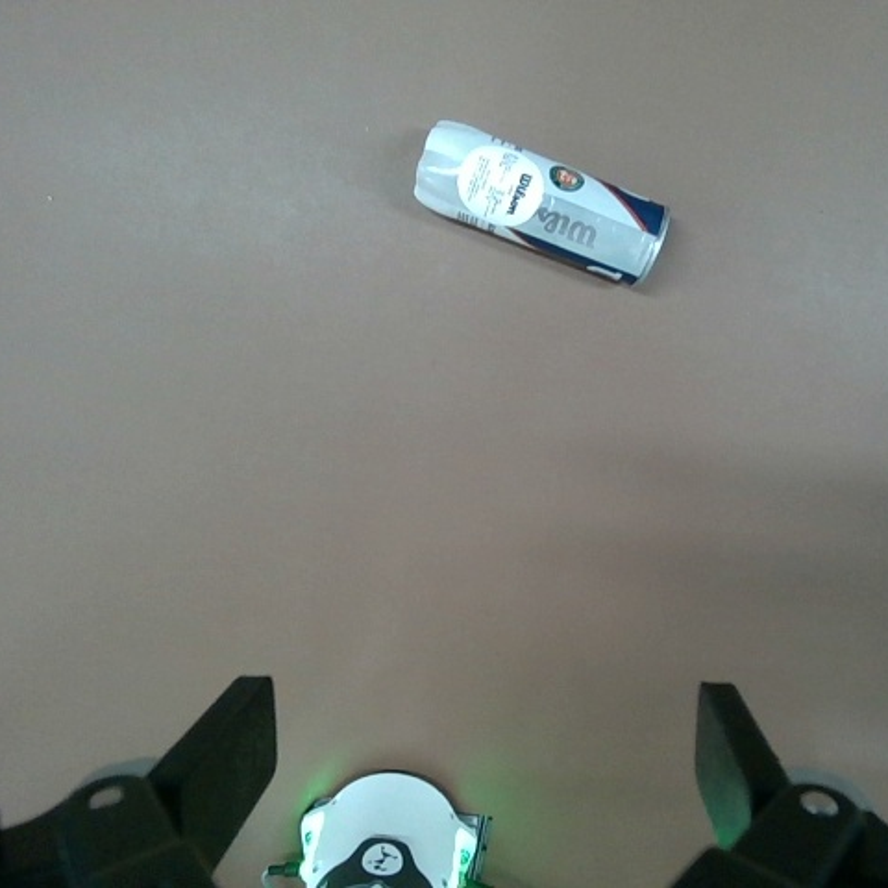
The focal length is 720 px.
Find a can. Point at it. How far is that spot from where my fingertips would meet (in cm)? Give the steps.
Where the fingertips would meet: pixel (487, 723), depth ≈ 16.4 cm
Can: pixel (480, 180), depth ≈ 57.9 cm
Forward = object depth - fingertip depth = 57.9 - 16.4 = 41.5 cm
Right of the fingertips ≈ -3.3 cm
Down from the fingertips ≈ -28.2 cm
Distance = sqrt(forward^2 + right^2 + down^2) = sqrt(41.5^2 + (-3.3)^2 + (-28.2)^2) = 50.3 cm
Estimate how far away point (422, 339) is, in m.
0.675
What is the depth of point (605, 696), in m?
0.762
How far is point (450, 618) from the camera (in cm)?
73.4
